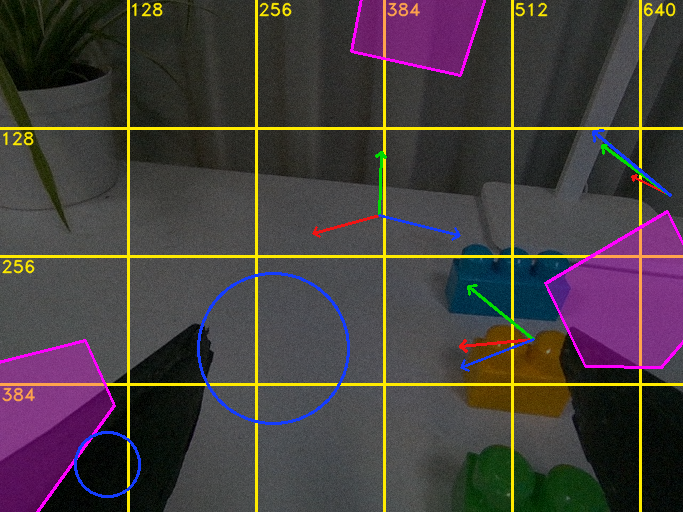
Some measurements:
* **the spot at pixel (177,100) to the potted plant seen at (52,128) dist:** 23.8 cm
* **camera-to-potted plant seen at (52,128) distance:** 42.6 cm
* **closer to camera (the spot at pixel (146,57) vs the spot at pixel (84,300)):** the spot at pixel (84,300)
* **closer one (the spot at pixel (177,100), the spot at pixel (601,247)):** the spot at pixel (601,247)
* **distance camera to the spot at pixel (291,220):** 50.2 cm
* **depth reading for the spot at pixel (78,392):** 28.9 cm
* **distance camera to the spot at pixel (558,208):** 52.5 cm
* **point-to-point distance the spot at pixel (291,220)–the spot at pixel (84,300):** 22.9 cm
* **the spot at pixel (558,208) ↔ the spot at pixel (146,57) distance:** 58.4 cm
